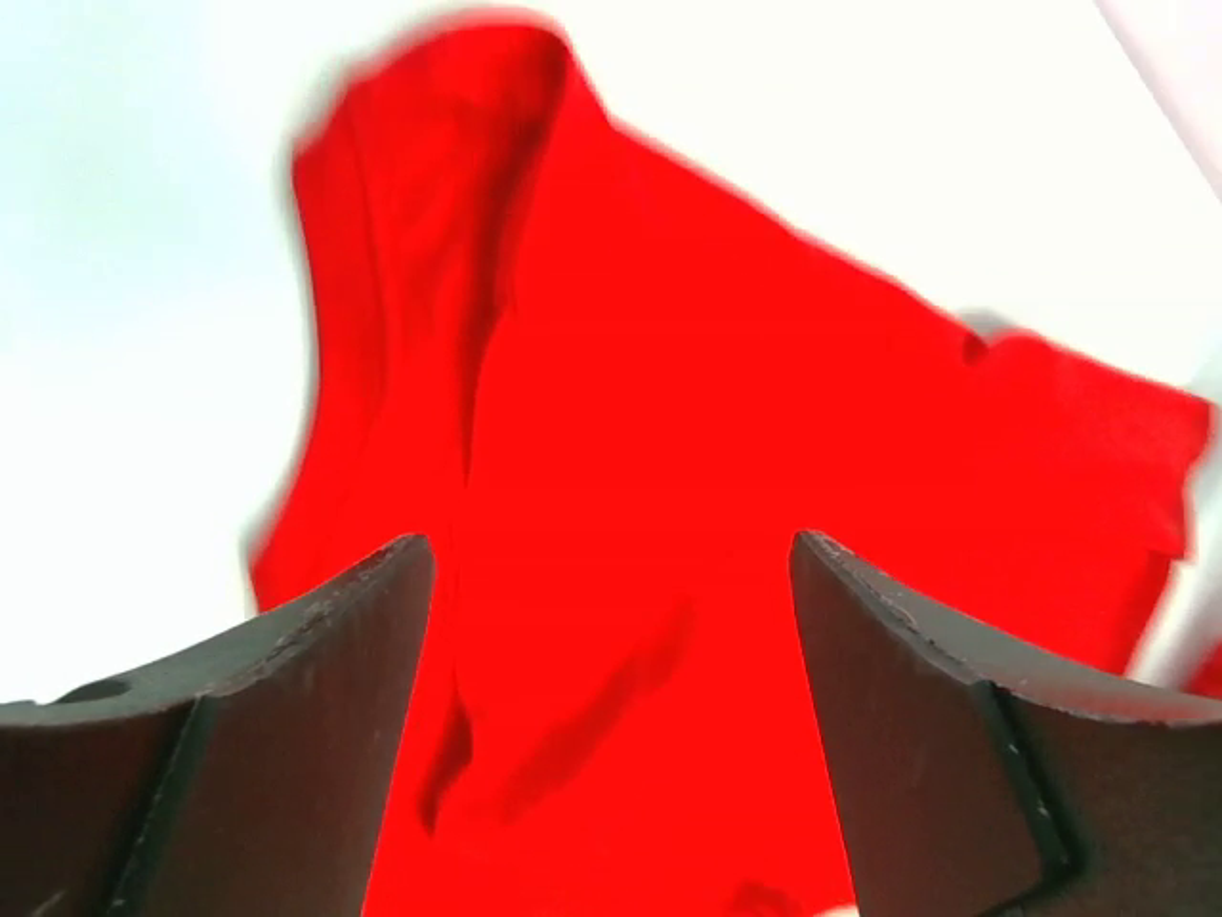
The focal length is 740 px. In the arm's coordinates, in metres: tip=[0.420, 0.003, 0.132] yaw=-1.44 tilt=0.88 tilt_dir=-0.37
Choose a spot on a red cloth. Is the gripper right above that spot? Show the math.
Red cloth: at (600, 381)
Going straight down, the gripper lands at: (439, 478)
Gap right in the image ~ 0.062 m
Gap up in the image ~ 0.031 m
Image right, in the arm's axes = (cos(yaw), sin(yaw)) = (cos(-1.44), sin(-1.44)) = (0.130, -0.991)
Image up, in the arm's axes = (-sin(yaw), cos(yaw)) = (0.991, 0.130)
Move = gap right * image right + gap up * image up = 0.062 * (0.130, -0.991) + 0.031 * (0.991, 0.130) = (0.039, -0.057) m
New position = tip + move = (0.420, 0.003) + (0.039, -0.057) = (0.459, -0.054) m
Distance to move = sqrt(0.039**2 + (-0.057)**2) = 0.069 m
Lined up (within 0.02 m)? 0.069 >= 0.02, so no
